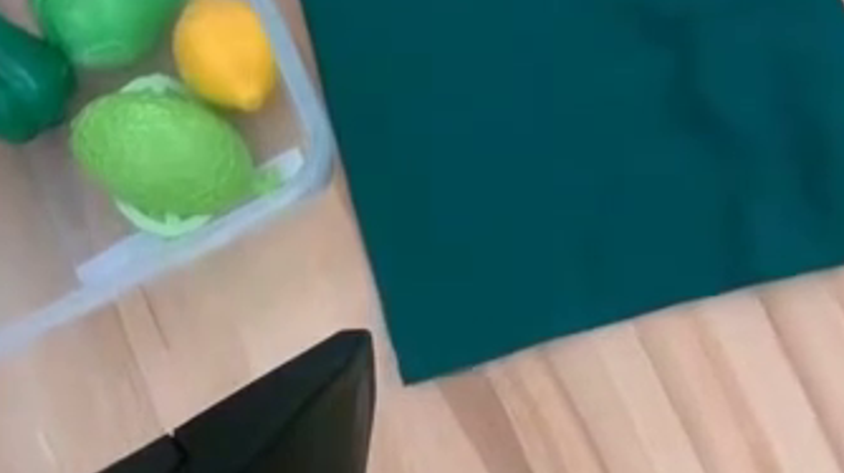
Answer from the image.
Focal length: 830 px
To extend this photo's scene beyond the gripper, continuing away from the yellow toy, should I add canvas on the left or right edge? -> right
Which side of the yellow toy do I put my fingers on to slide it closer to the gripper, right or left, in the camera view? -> left
